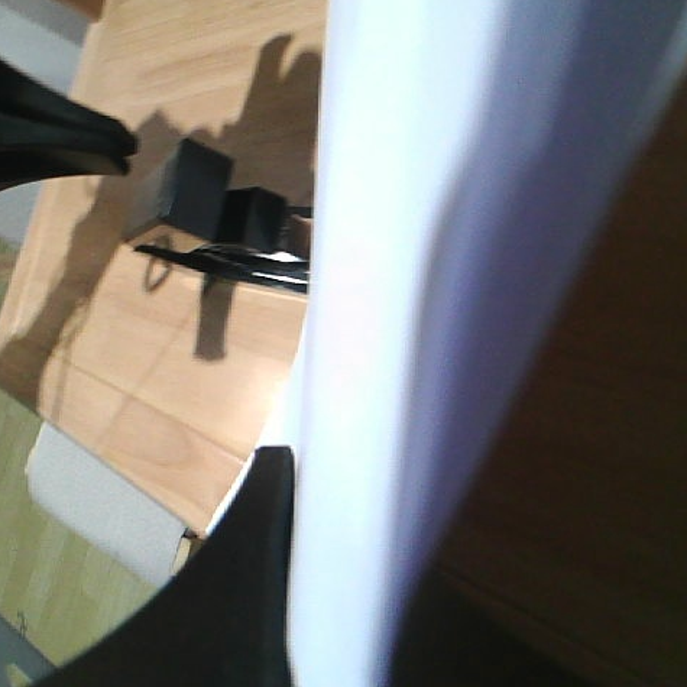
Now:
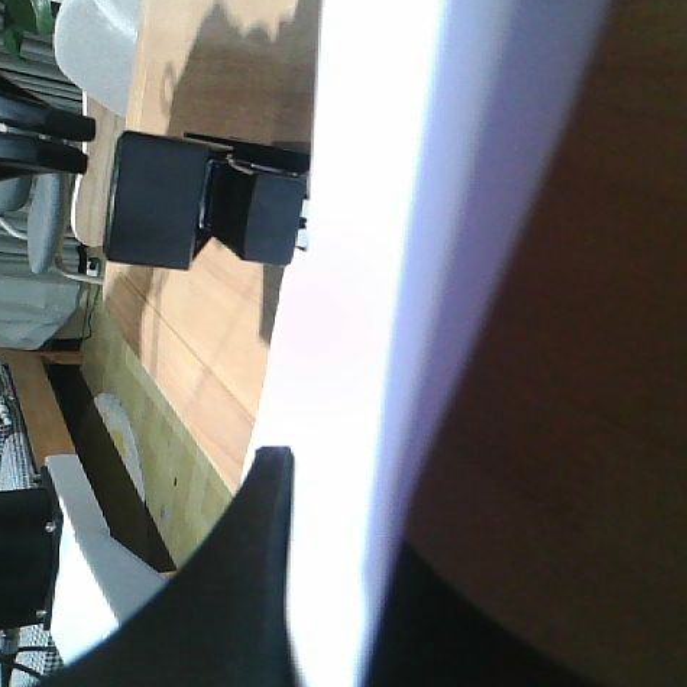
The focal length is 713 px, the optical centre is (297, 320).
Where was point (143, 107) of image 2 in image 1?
[61, 192]
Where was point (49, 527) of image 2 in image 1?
out of view
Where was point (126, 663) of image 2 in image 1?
on the gripper
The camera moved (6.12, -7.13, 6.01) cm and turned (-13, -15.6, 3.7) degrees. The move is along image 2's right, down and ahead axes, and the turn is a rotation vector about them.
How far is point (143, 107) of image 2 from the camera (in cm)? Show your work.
In image 1: (61, 192)
Lens distortion: small
Corrected for the turn = (61, 192) rotated by (13, 15.6, -3.7) degrees = (242, 36)
Shift in x = 242 - 143 = 99 px
Pixels from centre = 242 - 297 = -55 px
Depth = (focal length * move right - pixels from centre * move ahead) / shift = (713 * 6.12 - (-55) * 6.01) / 99 = (4363.56 - (-330.55)) / 99 = 4694.11 / 99 = 47.4 cm
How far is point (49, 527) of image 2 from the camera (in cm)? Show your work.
In image 1: out of view, so can't triangulate
Depth ~ 49.5 cm
